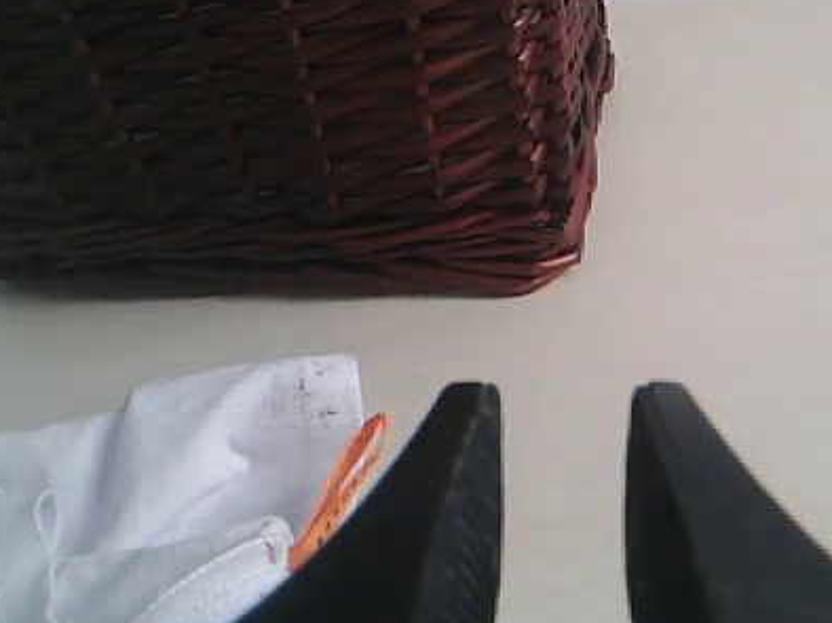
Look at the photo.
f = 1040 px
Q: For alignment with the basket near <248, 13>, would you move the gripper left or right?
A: left
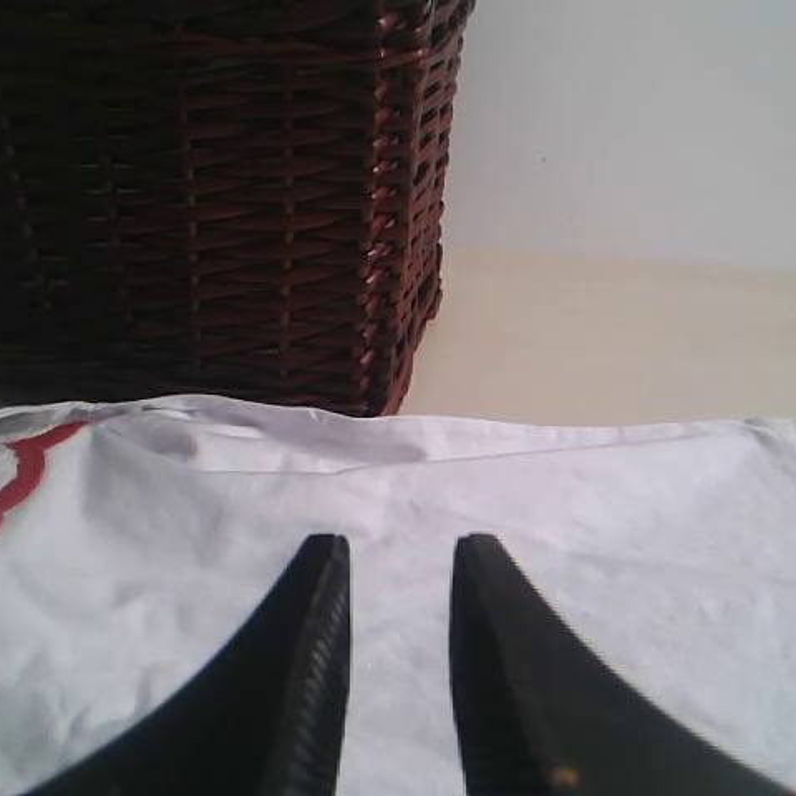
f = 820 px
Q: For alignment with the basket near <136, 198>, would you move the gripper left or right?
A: left
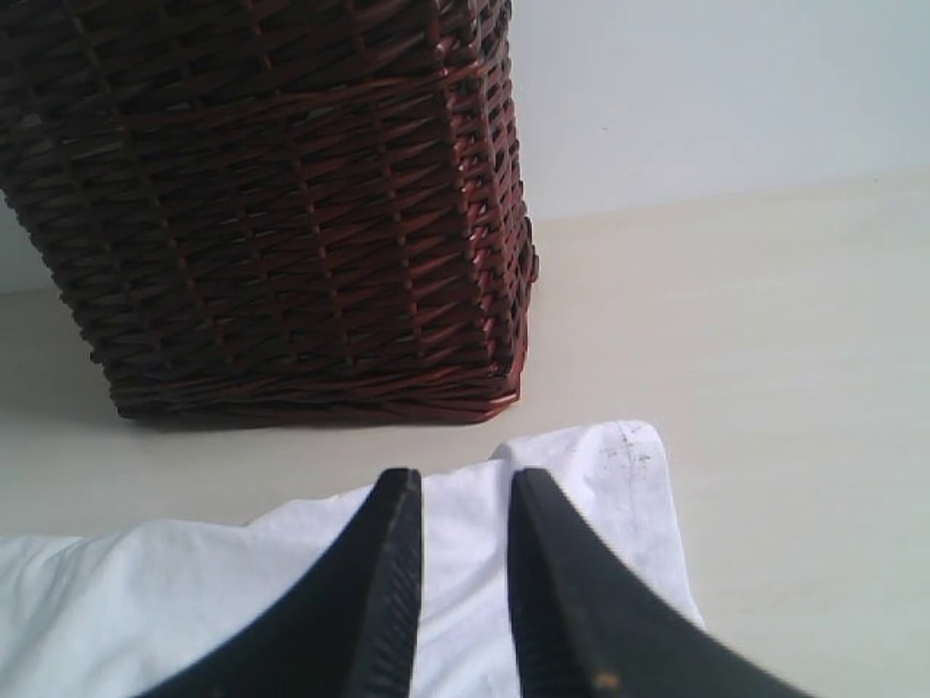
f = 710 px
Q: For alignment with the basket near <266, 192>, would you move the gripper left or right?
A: left
